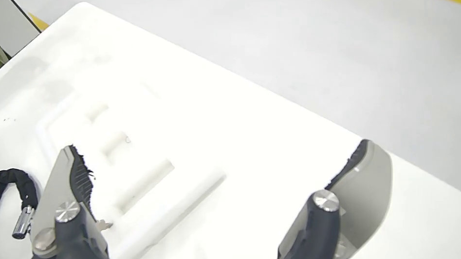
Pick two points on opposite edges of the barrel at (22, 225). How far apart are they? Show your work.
Actual size ~ 5.0 cm
Edge pixels: (17, 238), (31, 206)
Size in pixels = sqrt((31 - 17)**2 + (238 - 206)**2) = 35 px
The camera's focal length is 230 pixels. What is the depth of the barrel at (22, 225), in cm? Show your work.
Depth = focal length * actual size / size in pixels = 230 * 5.0 / 35 = 32.9 cm
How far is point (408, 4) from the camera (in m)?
1.164
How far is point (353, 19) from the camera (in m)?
1.196
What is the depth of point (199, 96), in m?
0.407
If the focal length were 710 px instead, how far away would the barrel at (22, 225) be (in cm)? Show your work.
Depth = focal length * actual size / size in pixels = 710 * 5.0 / 35 = 101.4 cm
